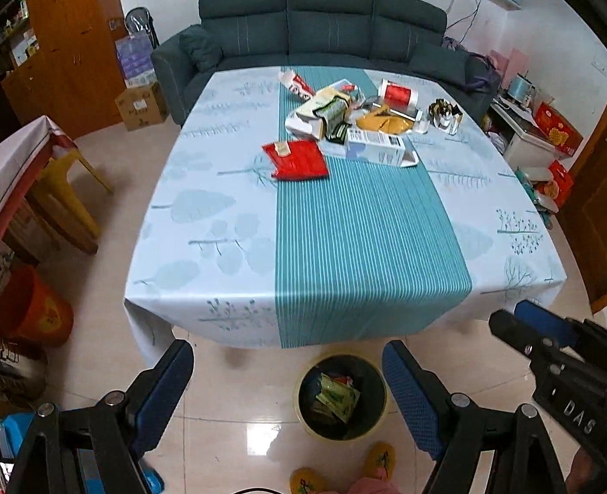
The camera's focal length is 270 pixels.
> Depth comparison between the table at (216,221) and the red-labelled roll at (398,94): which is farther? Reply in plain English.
In terms of distance to the camera, between the table at (216,221) and the red-labelled roll at (398,94) the larger belongs to the red-labelled roll.
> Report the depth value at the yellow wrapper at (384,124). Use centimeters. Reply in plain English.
The yellow wrapper at (384,124) is at a depth of 41.2 centimeters.
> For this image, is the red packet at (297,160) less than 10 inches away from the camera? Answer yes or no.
No.
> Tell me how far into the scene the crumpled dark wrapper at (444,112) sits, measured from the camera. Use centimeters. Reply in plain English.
The depth of the crumpled dark wrapper at (444,112) is 43.5 centimeters.
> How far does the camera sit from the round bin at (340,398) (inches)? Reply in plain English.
The depth of the round bin at (340,398) is 27.6 inches.
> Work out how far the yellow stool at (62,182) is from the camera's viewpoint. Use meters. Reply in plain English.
Measured from the camera, the yellow stool at (62,182) is 0.835 meters away.
